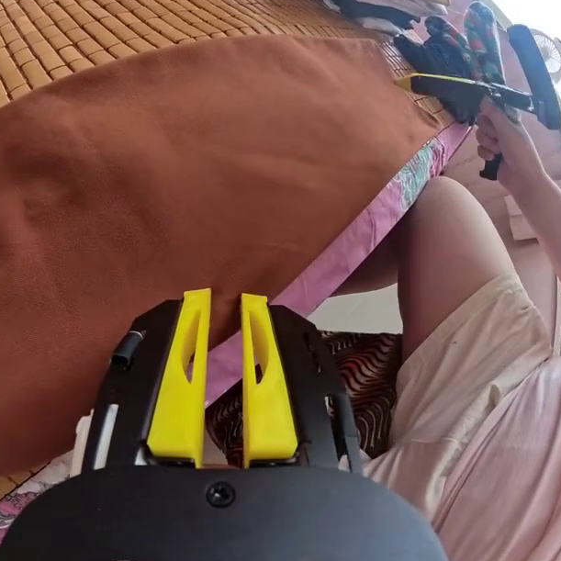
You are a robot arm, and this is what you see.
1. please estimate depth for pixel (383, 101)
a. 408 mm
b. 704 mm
a.
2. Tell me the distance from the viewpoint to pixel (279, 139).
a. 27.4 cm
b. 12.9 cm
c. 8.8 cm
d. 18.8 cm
a.
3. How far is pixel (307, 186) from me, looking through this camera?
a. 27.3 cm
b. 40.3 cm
a.
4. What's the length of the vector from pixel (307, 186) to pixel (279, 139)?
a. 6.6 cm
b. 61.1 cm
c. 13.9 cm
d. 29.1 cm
a.
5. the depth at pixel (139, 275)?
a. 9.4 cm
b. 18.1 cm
b.
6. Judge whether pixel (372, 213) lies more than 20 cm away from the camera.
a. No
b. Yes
b.
